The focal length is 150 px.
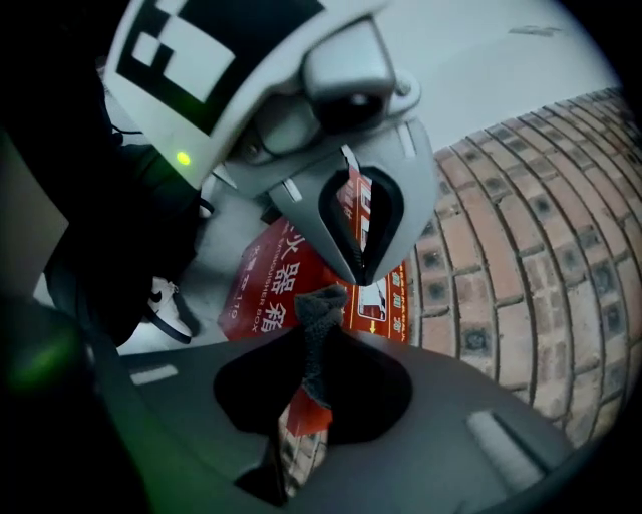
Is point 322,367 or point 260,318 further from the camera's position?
point 260,318

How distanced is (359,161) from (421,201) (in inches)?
1.84

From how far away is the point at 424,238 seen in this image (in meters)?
0.279

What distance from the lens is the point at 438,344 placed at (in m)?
0.179

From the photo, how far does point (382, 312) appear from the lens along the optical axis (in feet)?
0.597

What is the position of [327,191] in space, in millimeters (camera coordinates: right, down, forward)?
(5, -39, 95)

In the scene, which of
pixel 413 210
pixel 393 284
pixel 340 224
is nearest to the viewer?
pixel 413 210

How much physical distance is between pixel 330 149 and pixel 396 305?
22.2 cm

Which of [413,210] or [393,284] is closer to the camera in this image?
[413,210]

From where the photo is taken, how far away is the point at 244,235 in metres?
0.672

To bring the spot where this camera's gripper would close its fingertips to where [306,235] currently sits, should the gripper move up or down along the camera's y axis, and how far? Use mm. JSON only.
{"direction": "up", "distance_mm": 65}

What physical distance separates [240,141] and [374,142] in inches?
3.08

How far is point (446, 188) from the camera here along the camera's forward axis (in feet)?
0.901

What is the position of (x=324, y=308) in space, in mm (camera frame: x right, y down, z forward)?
(3, 36, 90)

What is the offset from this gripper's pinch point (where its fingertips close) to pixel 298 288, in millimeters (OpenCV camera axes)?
(-18, -8, 72)

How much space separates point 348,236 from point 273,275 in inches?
7.30

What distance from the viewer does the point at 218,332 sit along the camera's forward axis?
49.1 centimetres

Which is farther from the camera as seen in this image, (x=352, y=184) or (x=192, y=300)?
(x=192, y=300)

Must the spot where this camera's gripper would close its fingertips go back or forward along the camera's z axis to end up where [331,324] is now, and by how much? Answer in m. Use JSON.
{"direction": "back", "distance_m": 0.025}

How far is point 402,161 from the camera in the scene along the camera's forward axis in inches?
2.83

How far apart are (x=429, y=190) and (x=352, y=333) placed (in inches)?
3.74

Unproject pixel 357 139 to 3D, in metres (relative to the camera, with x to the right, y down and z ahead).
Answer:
(0.021, -0.061, 0.070)

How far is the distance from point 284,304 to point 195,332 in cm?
53.9

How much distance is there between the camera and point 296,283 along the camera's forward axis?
7.42 inches

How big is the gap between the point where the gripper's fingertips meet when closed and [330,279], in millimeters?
55

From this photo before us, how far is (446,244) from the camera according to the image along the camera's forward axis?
23.7 centimetres

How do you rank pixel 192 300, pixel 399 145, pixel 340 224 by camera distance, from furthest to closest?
pixel 192 300 > pixel 340 224 > pixel 399 145
